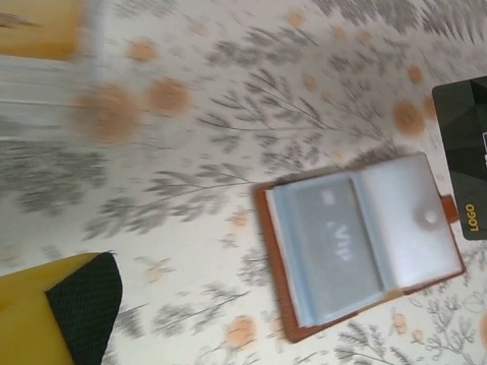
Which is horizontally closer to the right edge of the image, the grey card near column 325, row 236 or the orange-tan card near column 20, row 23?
The grey card.
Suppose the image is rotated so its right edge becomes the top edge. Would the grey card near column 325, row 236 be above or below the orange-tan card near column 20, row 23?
Above.
